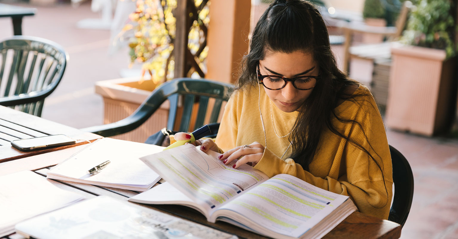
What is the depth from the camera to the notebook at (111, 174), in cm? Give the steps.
Edges: (57, 164), (160, 179)
Actual span across the line of sight ≈ 28.6 cm
Span in pixels = √((160 − 57)² + (179 − 164)²) = 104 px
Focal length ≈ 450 px
Depth = focal length × actual span ÷ span in pixels = 450 × 28.6 ÷ 104 = 123.8 cm
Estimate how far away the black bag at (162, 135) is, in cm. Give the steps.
Edges: (145, 140), (217, 130)
Actual span across the line of sight ≈ 27.9 cm
Span in pixels = √((217 − 145)² + (140 − 130)²) = 73 px
Depth = focal length × actual span ÷ span in pixels = 450 × 27.9 ÷ 73 = 172.0 cm
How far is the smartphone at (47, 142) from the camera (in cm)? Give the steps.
Edges: (13, 147), (72, 138)
Actual span across the line of sight ≈ 18.7 cm
Span in pixels = √((72 − 13)² + (147 − 138)²) = 60 px
Depth = focal length × actual span ÷ span in pixels = 450 × 18.7 ÷ 60 = 140.2 cm
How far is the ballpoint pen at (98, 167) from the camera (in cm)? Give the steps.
Edges: (88, 173), (110, 162)
Actual span across the line of sight ≈ 6.6 cm
Span in pixels = √((110 − 88)² + (173 − 162)²) = 25 px
Depth = focal length × actual span ÷ span in pixels = 450 × 6.6 ÷ 25 = 118.8 cm
